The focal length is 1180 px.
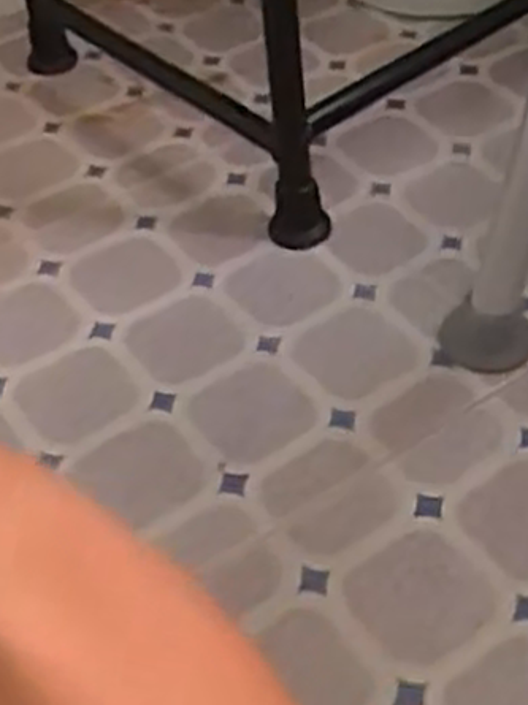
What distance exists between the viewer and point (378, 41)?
37.98 inches

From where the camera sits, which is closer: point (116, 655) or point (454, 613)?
point (116, 655)

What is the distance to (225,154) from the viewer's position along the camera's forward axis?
33.85 inches

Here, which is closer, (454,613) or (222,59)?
(454,613)

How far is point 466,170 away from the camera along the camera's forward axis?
0.812 meters

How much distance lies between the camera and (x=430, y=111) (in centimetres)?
89.8

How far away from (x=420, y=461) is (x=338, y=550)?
0.067 meters

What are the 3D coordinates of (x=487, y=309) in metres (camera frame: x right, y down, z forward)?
(0.129, -0.025, 0.681)

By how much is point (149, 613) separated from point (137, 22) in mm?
819

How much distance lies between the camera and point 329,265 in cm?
77.3

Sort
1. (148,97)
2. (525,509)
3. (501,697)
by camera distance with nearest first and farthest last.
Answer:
(501,697) < (525,509) < (148,97)

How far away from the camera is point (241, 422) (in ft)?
2.231

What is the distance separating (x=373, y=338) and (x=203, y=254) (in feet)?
0.448

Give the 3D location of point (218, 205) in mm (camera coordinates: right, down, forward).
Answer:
(-32, -103, 817)

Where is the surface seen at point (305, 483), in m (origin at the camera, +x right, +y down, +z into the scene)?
(0.022, 0.070, 0.649)

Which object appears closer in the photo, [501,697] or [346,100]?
[501,697]

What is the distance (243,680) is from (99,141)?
2.203ft

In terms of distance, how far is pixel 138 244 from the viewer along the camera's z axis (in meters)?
0.800

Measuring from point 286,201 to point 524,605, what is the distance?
30.8 cm

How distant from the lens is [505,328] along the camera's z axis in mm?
683

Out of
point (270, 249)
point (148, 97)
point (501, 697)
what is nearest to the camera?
point (501, 697)

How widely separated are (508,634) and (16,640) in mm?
367

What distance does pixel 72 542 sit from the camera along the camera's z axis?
0.919 ft
